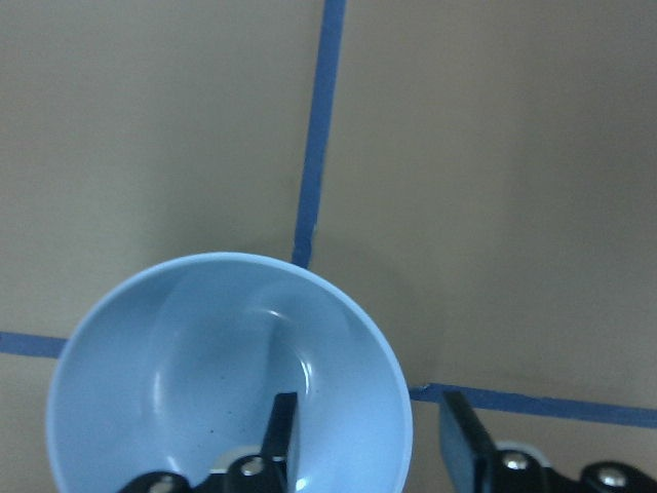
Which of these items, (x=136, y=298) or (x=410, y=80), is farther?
(x=410, y=80)

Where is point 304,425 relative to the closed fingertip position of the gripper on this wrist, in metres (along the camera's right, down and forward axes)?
(-0.024, 0.020, 0.047)

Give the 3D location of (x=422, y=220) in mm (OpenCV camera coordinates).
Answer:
(42, -13, 218)

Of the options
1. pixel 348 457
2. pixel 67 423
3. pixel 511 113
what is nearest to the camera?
pixel 67 423

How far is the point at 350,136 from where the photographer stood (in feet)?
0.702

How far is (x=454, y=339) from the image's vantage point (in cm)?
22.3

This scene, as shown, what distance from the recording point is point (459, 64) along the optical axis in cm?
21.3

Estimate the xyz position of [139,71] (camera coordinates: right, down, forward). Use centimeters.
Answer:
(-8.4, -7.7, 20.7)

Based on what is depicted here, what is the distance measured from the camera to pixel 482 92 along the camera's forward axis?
0.705 feet

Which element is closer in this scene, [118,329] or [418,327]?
[118,329]

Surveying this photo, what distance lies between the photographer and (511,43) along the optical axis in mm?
214

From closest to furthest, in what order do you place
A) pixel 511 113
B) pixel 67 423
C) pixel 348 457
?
pixel 67 423
pixel 348 457
pixel 511 113

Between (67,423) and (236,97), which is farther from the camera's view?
(236,97)

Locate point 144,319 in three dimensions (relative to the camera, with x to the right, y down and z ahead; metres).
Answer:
(-0.074, 0.028, 0.187)

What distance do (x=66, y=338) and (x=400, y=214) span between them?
0.162 m

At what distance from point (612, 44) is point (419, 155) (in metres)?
0.102

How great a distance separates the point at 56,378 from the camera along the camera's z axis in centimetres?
16.7

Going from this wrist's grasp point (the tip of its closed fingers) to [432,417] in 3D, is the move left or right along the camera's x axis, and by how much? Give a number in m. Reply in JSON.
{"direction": "right", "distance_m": 0.036}

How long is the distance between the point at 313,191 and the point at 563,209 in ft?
0.381

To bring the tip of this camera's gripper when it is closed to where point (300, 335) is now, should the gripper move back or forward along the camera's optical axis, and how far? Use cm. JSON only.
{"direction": "forward", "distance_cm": 4.7}

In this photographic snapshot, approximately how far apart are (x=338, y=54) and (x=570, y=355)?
177 mm

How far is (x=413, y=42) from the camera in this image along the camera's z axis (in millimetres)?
212

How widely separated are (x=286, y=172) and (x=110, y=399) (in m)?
0.118

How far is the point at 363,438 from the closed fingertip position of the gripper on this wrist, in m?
0.036

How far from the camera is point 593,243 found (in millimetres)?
223

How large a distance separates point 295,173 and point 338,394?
9.9cm

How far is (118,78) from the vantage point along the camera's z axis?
20.7 cm
